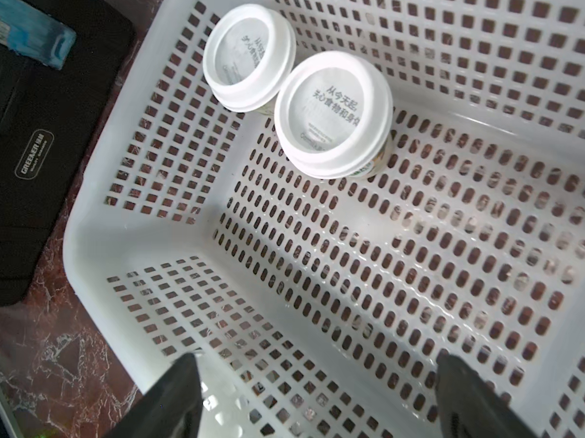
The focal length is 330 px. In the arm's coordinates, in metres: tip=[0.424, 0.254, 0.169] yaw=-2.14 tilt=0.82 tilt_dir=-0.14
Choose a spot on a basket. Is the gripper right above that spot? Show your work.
Basket: at (564, 240)
Going straight down, the gripper lands at: (405, 320)
Offset right in the picture ≈ 0.098 m
Offset up in the picture ≈ 0.046 m
Picture right, in the arm's axes = (cos(yaw), sin(yaw)) = (cos(-2.14), sin(-2.14)) = (-0.539, -0.842)
Picture up, in the arm's axes = (-sin(yaw), cos(yaw)) = (0.842, -0.539)
Move = offset right × picture right + offset up × picture up = 0.098 × (-0.539, -0.842) + 0.046 × (0.842, -0.539) = (-0.014, -0.107) m
New position = tip + move = (0.424, 0.254) + (-0.014, -0.107) = (0.410, 0.147) m
Length of the move = √((-0.014)² + (-0.107)²) = 0.108 m
Lined up (within 0.02 m)? 0.108 ≥ 0.02, so no
